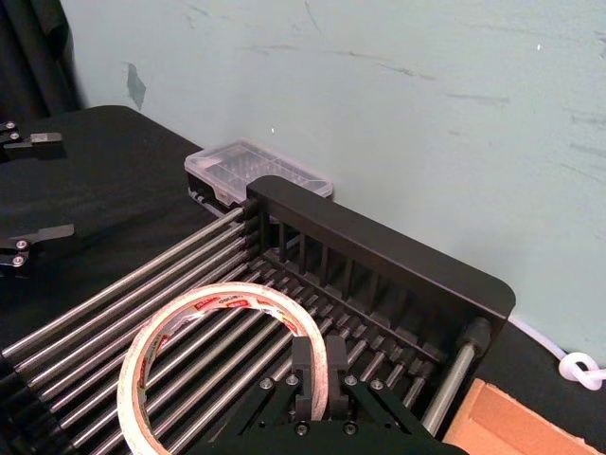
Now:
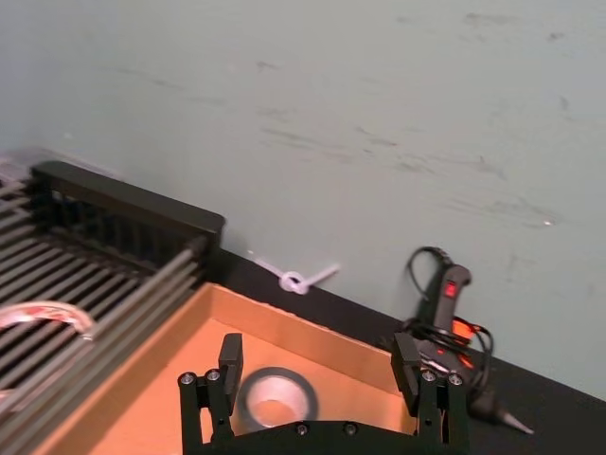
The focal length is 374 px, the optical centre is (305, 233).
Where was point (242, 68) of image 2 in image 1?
[568, 46]
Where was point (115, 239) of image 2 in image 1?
[335, 277]
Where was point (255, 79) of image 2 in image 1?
[592, 64]
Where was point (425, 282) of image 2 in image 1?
out of view
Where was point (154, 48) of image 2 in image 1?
[405, 21]
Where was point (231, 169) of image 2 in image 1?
[499, 195]
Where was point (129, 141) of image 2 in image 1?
[346, 143]
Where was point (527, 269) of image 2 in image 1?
out of view
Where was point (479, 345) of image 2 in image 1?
out of view
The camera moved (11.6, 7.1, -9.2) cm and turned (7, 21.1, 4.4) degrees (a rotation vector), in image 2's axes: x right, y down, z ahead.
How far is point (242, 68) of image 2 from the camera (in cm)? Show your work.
Match in image 1: (568, 46)
Lens distortion: small
Corrected for the turn = (568, 46) rotated by (-7, -21.1, -4.4) degrees = (381, 112)
Parallax in x = 381 − 242 = 139 px
Pixels from centre = 381 − 305 = 76 px
Depth = (focal length × move right − pixels from centre × move ahead) / parallax = (374 × 11.6 − 76 × (-9.2)) / 139 = (4338.4 − (-699.2)) / 139 = 5037.6 / 139 = 36.2 cm
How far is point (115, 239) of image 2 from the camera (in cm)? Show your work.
Match in image 1: (335, 277)
Lens distortion: small
Corrected for the turn = (335, 277) rotated by (-7, -21.1, -4.4) degrees = (199, 330)
Parallax in y = 330 − 239 = 91 px
Pixels from centre = 330 − 233 = 97 px
Depth = (focal length × move down − pixels from centre × move ahead) / parallax = (374 × 7.1 − 97 × (-9.2)) / 91 = (2655.4 − (-892.4)) / 91 = 3547.8 / 91 = 39.0 cm
